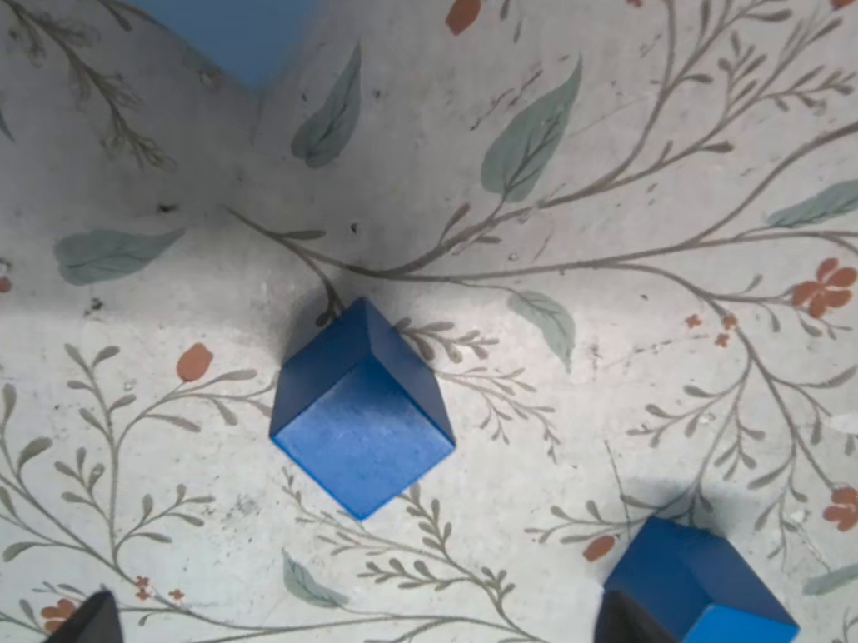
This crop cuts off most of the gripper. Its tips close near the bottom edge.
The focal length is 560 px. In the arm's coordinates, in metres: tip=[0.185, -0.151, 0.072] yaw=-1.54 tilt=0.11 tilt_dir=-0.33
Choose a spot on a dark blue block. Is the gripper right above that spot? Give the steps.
Dark blue block: pixel (358, 405)
Spot straight below the gripper: (345, 487)
Gap right in the image ≈ 0.003 m
Gap up in the image ≈ 0.020 m
Image right, in the arm's axes = (cos(yaw), sin(yaw)) = (cos(-1.54), sin(-1.54)) = (0.031, -1.000)
Image up, in the arm's axes = (-sin(yaw), cos(yaw)) = (1.000, 0.031)
Move = gap right × image right + gap up × image up = 0.003 × (0.031, -1.000) + 0.020 × (1.000, 0.031) = (0.020, -0.002) m
Target = tip + move = (0.185, -0.151) + (0.020, -0.002) = (0.205, -0.153) m
Distance to move = √(0.020² + (-0.002)²) = 0.02010 m
Lined up (within 0.02 m)? 0.02010 ≥ 0.02, so no
